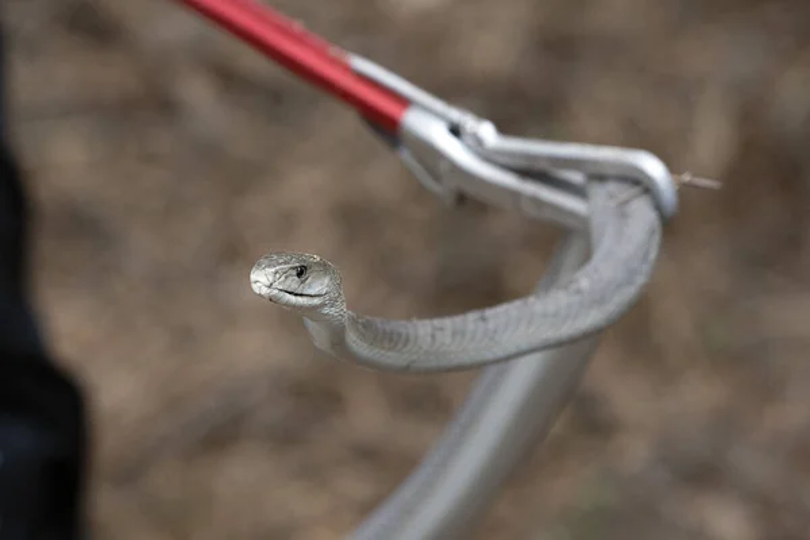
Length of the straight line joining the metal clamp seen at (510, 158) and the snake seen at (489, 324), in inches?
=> 6.2 in
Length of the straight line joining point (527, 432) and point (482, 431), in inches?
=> 0.8 in
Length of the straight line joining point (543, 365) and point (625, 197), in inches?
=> 4.0 in
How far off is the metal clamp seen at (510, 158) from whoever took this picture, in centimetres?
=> 80.2 cm
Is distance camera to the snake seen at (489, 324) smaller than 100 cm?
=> yes
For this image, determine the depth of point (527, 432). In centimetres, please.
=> 82.6 cm
